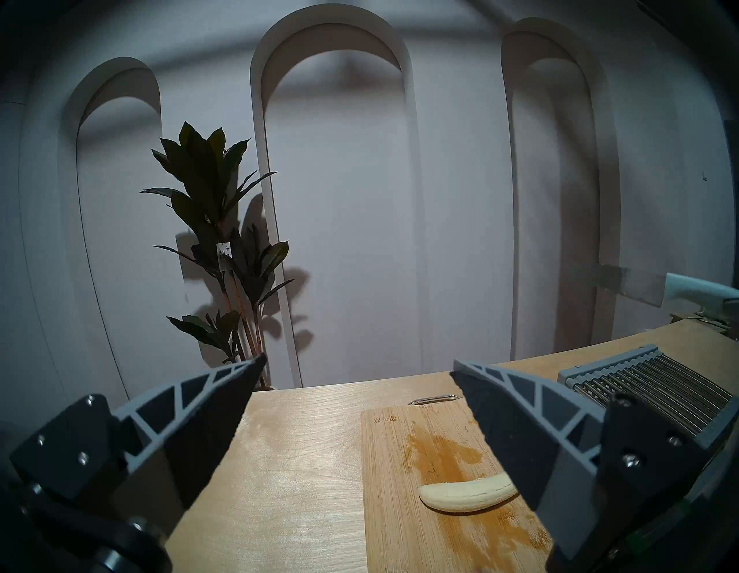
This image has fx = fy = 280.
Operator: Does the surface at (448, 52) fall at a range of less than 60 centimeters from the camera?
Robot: No
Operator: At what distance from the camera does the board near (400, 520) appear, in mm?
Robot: 265 millimeters
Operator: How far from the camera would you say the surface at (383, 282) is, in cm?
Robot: 168.2 centimeters
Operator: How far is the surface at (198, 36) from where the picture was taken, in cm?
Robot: 114.4 centimeters
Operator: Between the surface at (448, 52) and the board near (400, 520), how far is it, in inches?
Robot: 70.2 inches
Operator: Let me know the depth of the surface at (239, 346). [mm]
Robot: 1371 millimeters
